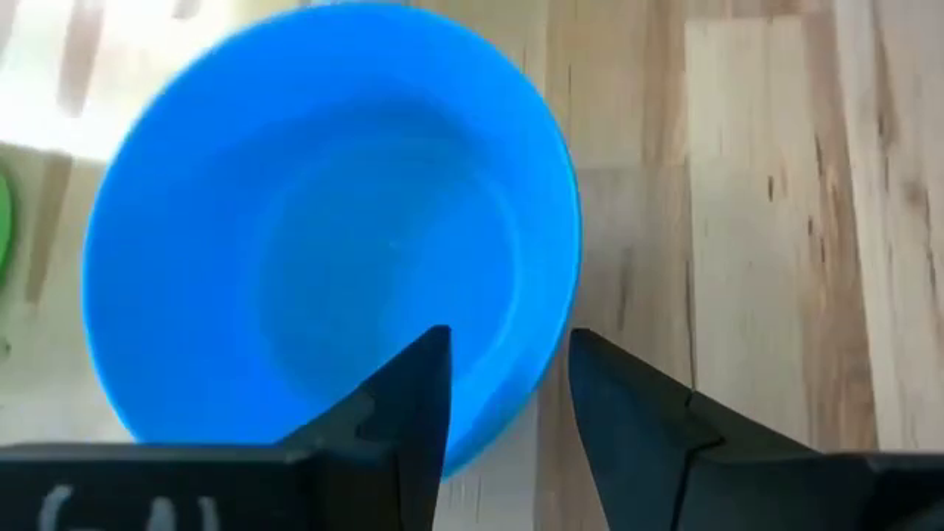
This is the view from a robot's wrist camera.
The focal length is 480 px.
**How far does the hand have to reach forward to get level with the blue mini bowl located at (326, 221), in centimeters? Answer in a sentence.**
Counting only the direction the gripper points, the blue mini bowl located at (326, 221) is ahead of the jaw tips by 5.7 centimeters.

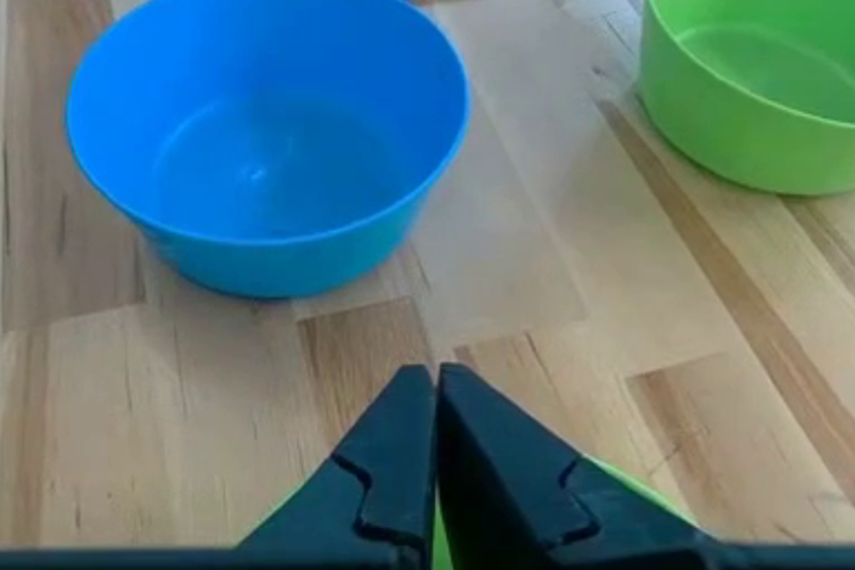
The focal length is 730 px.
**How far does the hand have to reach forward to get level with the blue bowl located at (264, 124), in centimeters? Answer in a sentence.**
Counting only the direction the gripper points, the blue bowl located at (264, 124) is ahead of the jaw tips by 17.6 centimeters.

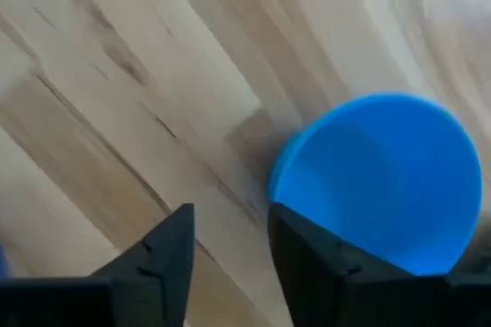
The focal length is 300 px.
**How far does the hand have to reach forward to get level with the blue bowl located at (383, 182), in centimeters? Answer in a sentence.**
Counting only the direction the gripper points, the blue bowl located at (383, 182) is ahead of the jaw tips by 7.5 centimeters.

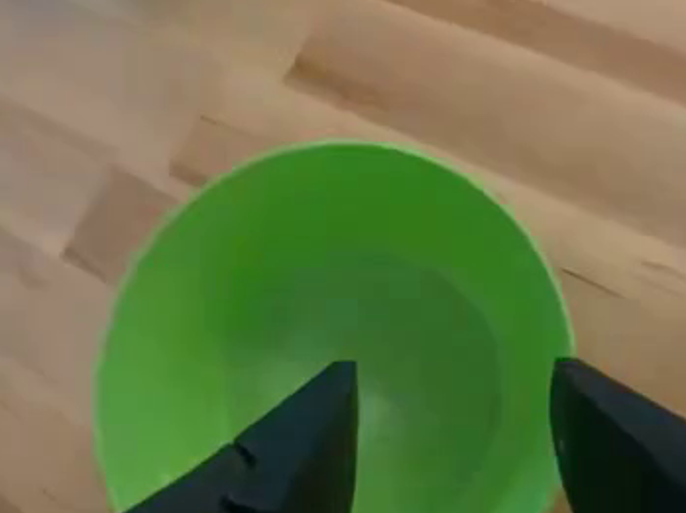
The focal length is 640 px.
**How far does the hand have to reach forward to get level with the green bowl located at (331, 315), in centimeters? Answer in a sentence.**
Counting only the direction the gripper points, the green bowl located at (331, 315) is ahead of the jaw tips by 9.1 centimeters.

